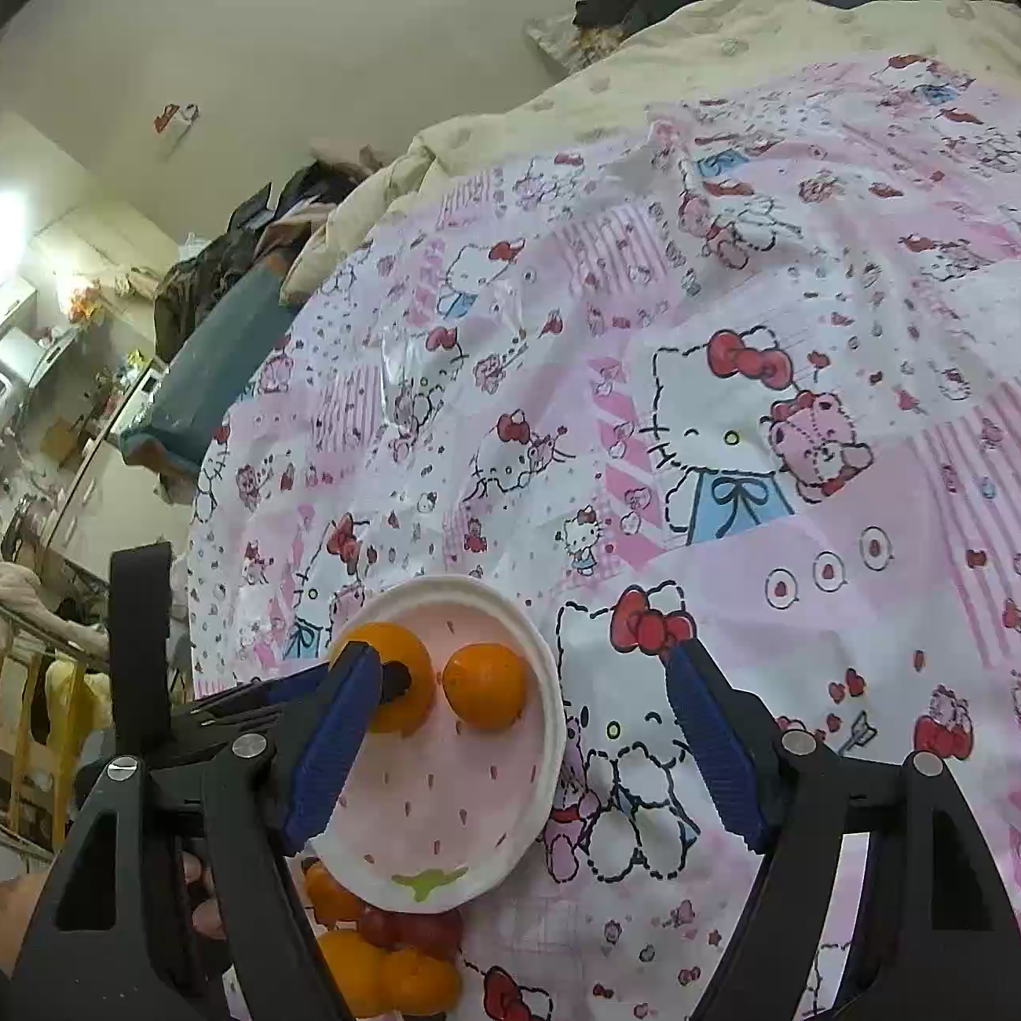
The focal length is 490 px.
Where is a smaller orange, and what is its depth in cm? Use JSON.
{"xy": [484, 678], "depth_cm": 22.5}
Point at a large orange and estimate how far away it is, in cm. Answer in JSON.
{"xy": [400, 650], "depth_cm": 24.1}
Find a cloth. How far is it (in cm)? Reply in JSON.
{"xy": [819, 353], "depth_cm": 20.9}
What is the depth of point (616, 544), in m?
0.24
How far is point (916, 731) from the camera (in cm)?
12.6
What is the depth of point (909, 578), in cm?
14.4
